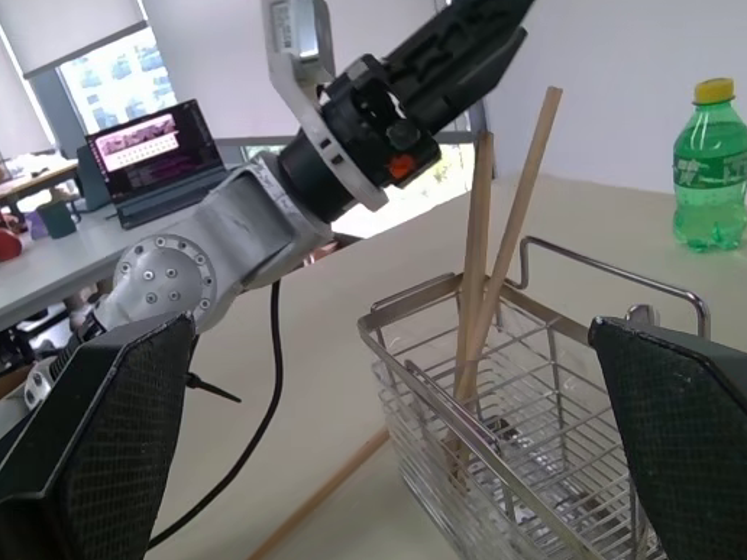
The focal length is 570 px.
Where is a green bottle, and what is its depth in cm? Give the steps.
Pixel: (712, 167)
Edge pixels: (706, 251), (718, 78)
Span in pixels = √((718 - 706)² + (251 - 78)²) = 173 px
Real span ≈ 16.2 cm
Depth = focal length × real span / span in pixels = 570 × 16.2 / 173 = 53.4 cm
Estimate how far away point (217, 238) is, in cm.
29.5
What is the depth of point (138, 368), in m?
0.076
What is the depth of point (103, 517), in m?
0.065
